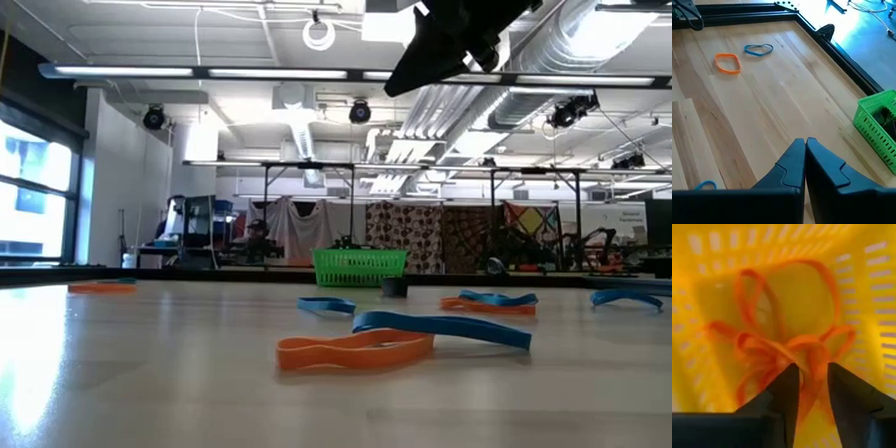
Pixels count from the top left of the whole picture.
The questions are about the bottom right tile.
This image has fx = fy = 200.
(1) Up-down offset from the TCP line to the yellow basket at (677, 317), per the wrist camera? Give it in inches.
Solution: 1.4 up
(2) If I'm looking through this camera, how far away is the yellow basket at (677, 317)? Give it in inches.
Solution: 3.0
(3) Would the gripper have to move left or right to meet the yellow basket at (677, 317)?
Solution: left
